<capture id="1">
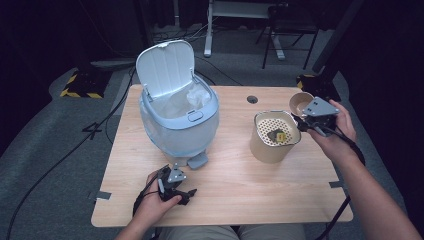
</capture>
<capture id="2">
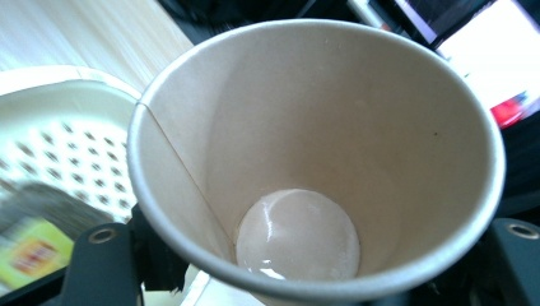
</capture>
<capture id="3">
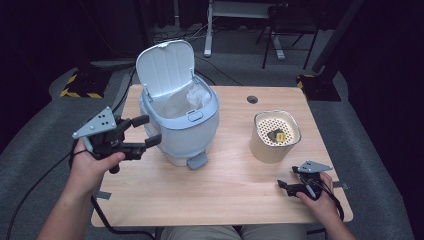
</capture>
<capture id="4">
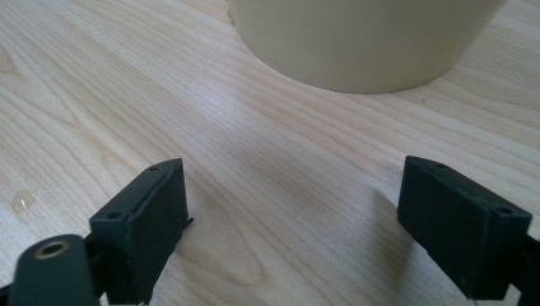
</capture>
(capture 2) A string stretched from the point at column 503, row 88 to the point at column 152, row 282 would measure 1987 mm.
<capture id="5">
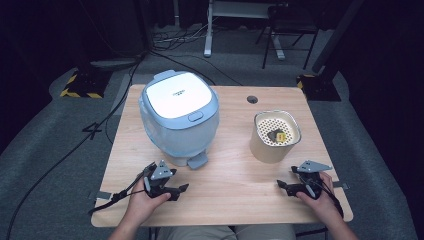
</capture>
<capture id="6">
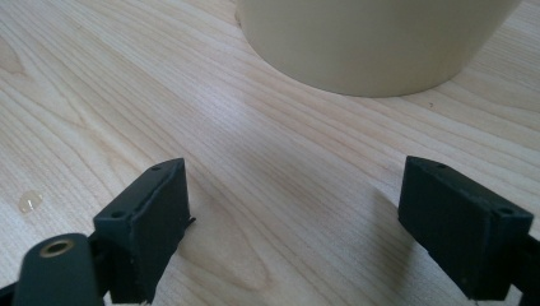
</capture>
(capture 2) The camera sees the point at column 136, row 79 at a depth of 349 mm.
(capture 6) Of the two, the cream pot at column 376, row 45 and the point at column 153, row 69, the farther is the point at column 153, row 69.
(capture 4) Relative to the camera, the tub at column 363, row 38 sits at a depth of 105 mm.
